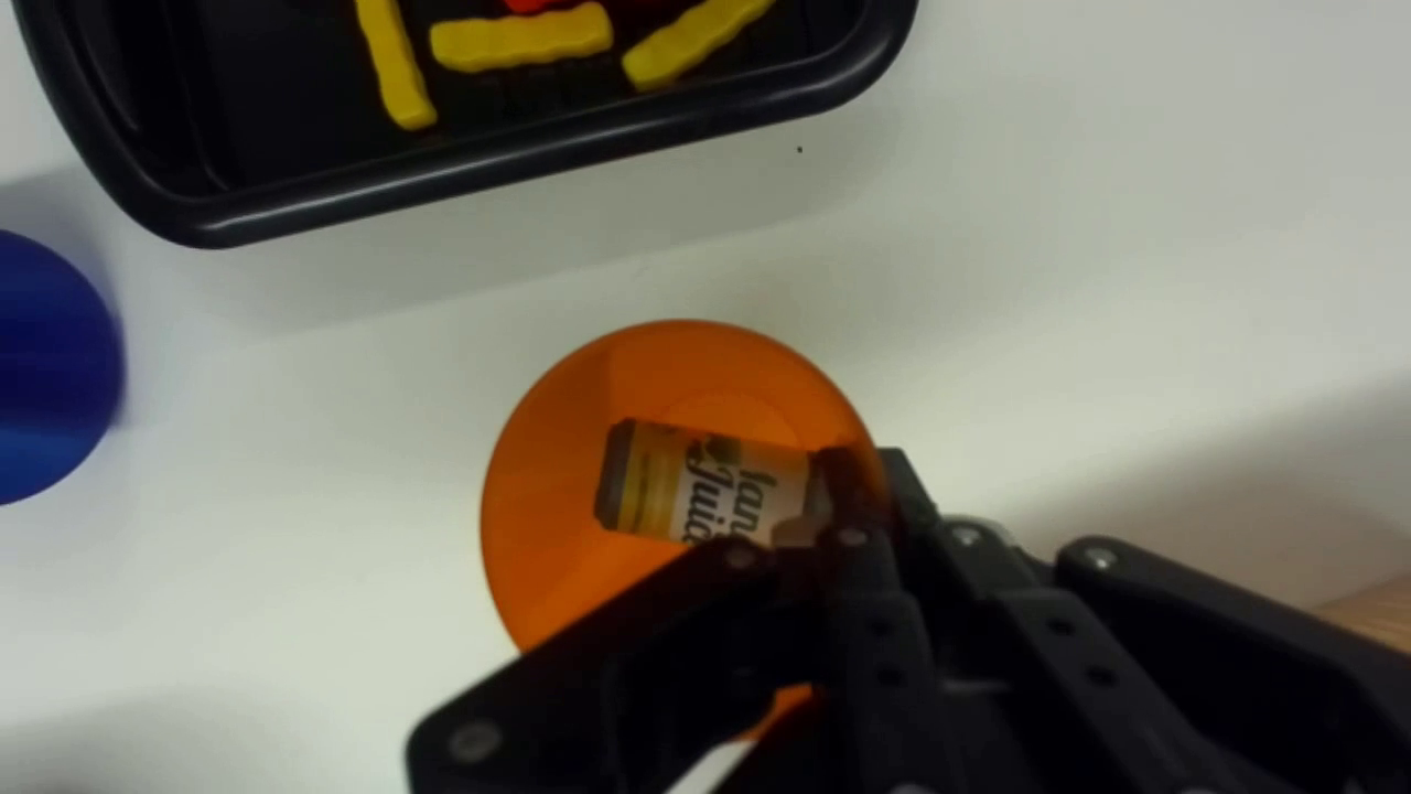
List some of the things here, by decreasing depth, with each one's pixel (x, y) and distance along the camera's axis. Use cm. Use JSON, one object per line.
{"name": "blue plate", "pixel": [62, 368], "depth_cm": 25.9}
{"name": "black tray", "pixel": [213, 124], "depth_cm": 25.1}
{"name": "yellow toy french fry", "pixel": [404, 93], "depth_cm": 23.9}
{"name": "yellow toy french fry", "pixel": [472, 45], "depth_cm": 23.4}
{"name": "orange plate", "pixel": [549, 562], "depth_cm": 17.1}

